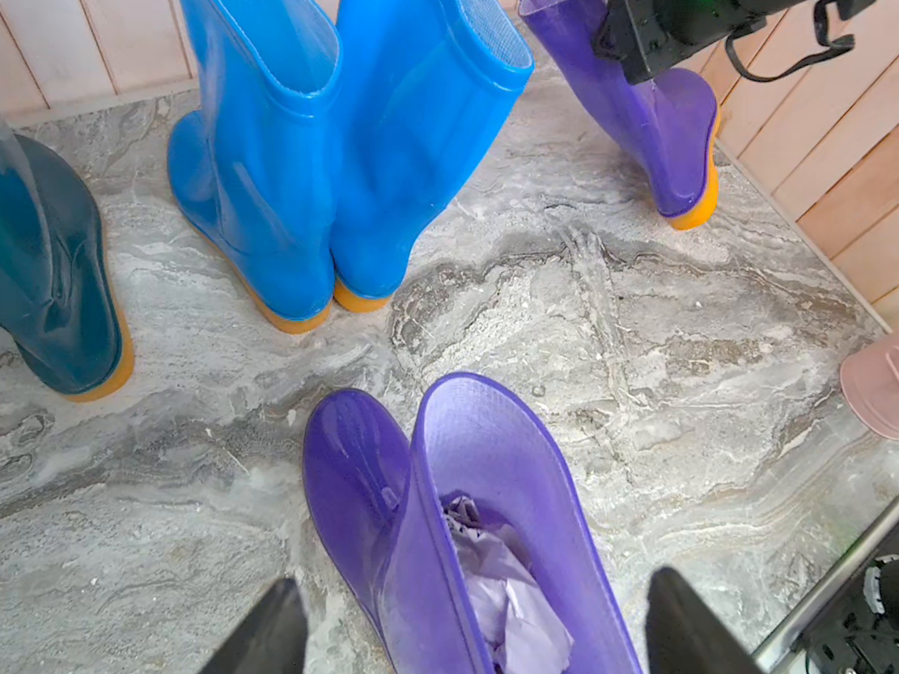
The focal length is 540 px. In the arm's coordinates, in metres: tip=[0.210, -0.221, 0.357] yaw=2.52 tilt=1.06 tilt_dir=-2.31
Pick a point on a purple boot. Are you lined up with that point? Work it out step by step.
Purple boot: pixel (379, 485)
Spot straight below the gripper: (381, 647)
Offset right in the picture ~ -0.012 m
Offset up in the picture ~ 0.086 m
Picture right, in the arm's axes = (cos(yaw), sin(yaw)) = (cos(2.52), sin(2.52)) = (-0.813, 0.582)
Picture up, in the arm's axes = (-sin(yaw), cos(yaw)) = (-0.582, -0.813)
Move = offset right * picture right + offset up * picture up = -0.012 * (-0.813, 0.582) + 0.086 * (-0.582, -0.813) = (-0.040, -0.077) m
Goal = tip + move = (0.210, -0.221) + (-0.040, -0.077) = (0.170, -0.298) m
Length of the move = sqrt((-0.040)**2 + (-0.077)**2) = 0.087 m
Lined up (within 0.02 m)? 0.087 >= 0.02, so no
